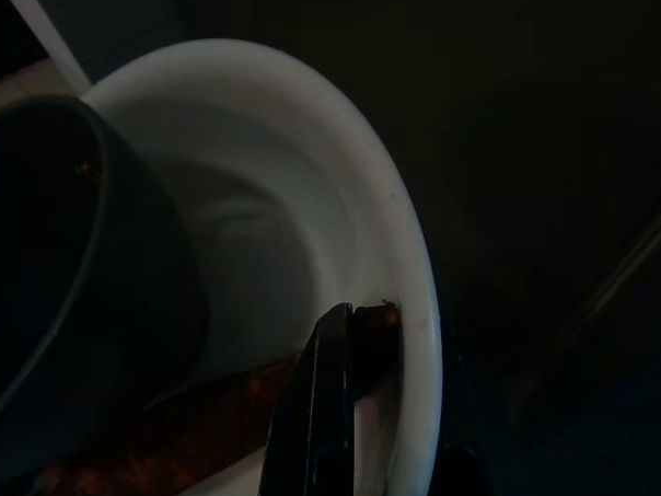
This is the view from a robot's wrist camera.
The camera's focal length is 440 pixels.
What's the camera depth reading for the point at (419, 296)? 73 millimeters
Which would the camera see as farther away: the point at (250, 251) or the point at (398, 229)? the point at (250, 251)
Distance of the point at (258, 69) from the lens? 90 millimeters
